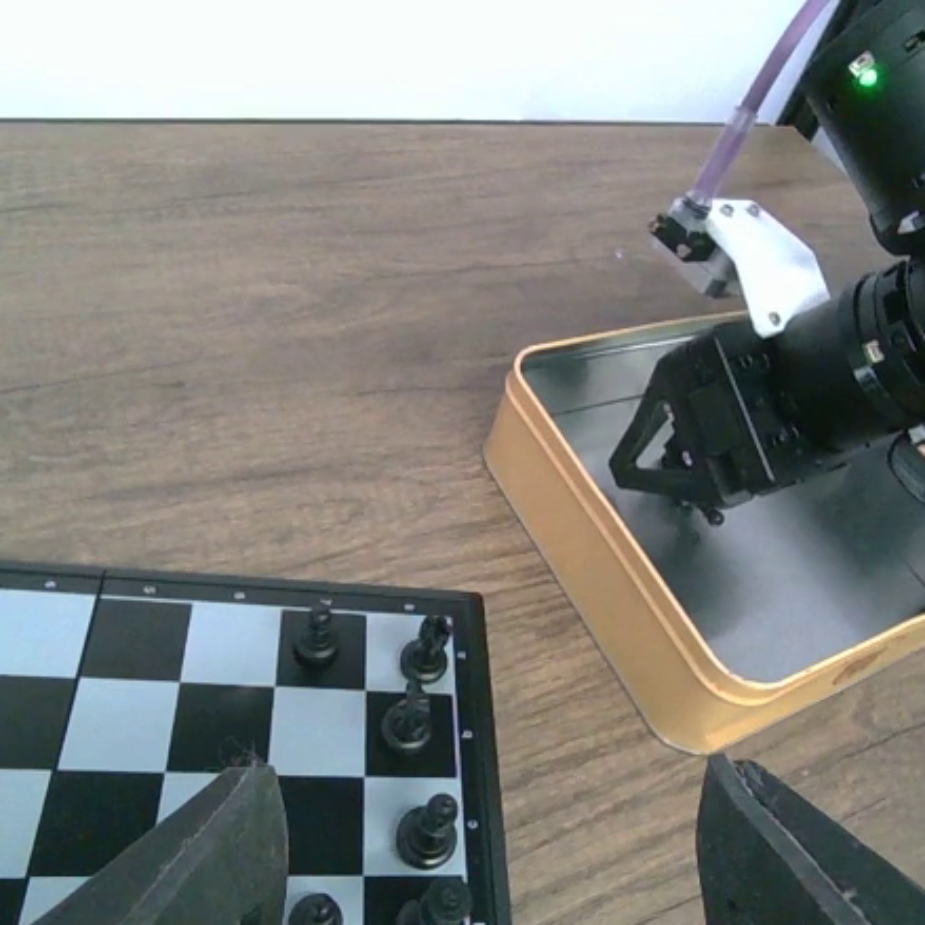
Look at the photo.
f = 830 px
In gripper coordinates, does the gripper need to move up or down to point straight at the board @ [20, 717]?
down
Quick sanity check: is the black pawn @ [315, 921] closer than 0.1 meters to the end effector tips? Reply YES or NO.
NO
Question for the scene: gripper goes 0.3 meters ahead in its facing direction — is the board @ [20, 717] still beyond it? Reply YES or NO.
NO
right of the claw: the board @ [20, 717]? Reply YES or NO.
NO
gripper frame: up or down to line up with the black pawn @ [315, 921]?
down
